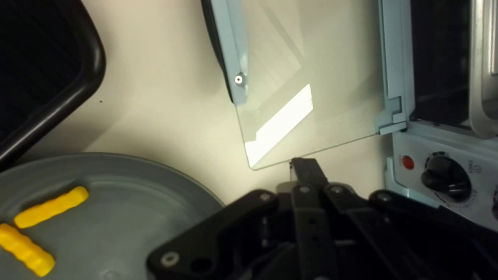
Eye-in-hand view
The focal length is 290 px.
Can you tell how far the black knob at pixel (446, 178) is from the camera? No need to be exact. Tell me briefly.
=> The distance between the lens and the black knob at pixel (446, 178) is 22 cm.
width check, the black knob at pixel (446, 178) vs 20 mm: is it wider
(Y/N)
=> Y.
